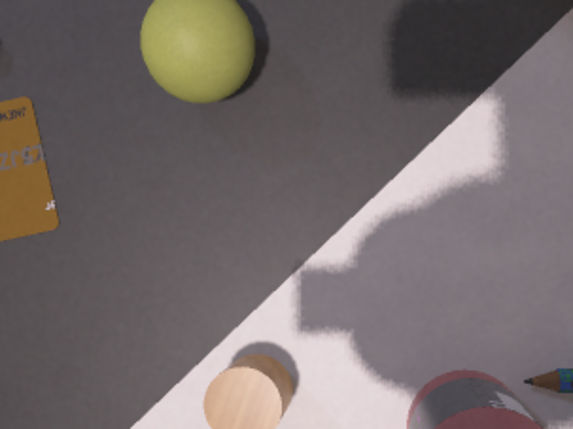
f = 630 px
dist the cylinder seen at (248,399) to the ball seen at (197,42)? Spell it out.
Twelve centimetres.
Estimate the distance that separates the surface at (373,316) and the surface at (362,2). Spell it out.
Twelve centimetres.
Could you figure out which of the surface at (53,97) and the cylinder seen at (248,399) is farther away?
The surface at (53,97).
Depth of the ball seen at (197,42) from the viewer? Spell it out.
Twenty-two centimetres.
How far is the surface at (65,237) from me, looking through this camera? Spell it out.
Twenty-six centimetres.
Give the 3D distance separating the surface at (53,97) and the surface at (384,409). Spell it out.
Eighteen centimetres.
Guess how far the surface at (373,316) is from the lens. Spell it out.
Twenty-four centimetres.
